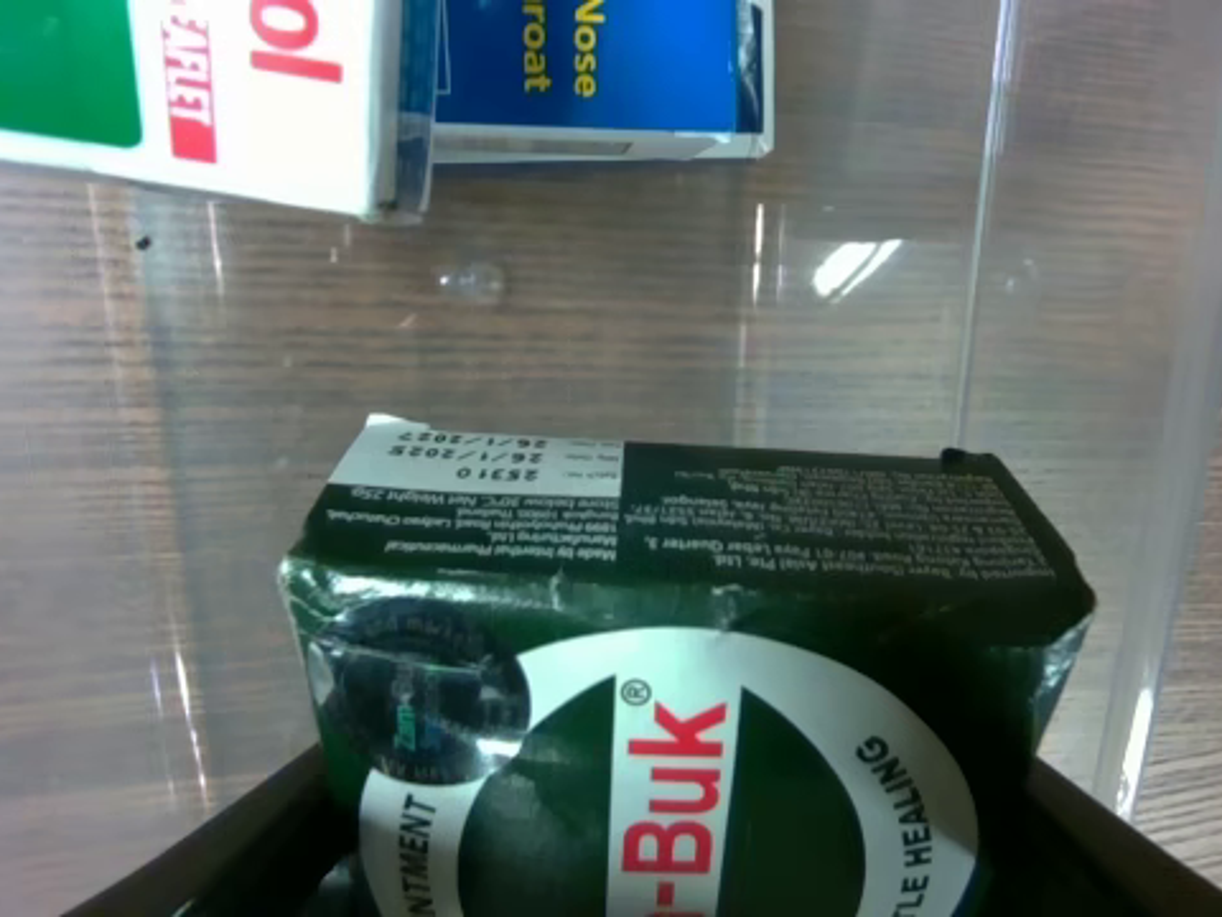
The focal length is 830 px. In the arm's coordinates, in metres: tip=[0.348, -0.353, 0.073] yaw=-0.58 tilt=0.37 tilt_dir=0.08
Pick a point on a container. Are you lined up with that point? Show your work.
Container: at (948, 281)
Where the gripper would land: (669, 753)
Offset right in the picture ≈ 0.087 m
Offset up in the picture ≈ 0.051 m
Picture right, in the arm's axes = (cos(yaw), sin(yaw)) = (cos(-0.58), sin(-0.58)) = (0.836, -0.548)
Picture up, in the arm's axes = (-sin(yaw), cos(yaw)) = (0.548, 0.836)
Move = offset right × picture right + offset up × picture up = 0.087 × (0.836, -0.548) + 0.051 × (0.548, 0.836) = (0.101, -0.005) m
Target = tip + move = (0.348, -0.353) + (0.101, -0.005) = (0.449, -0.358) m
Length of the move = √(0.101² + (-0.005)²) = 0.101 m
Lined up (within 0.02 m)? 0.101 ≥ 0.02, so no
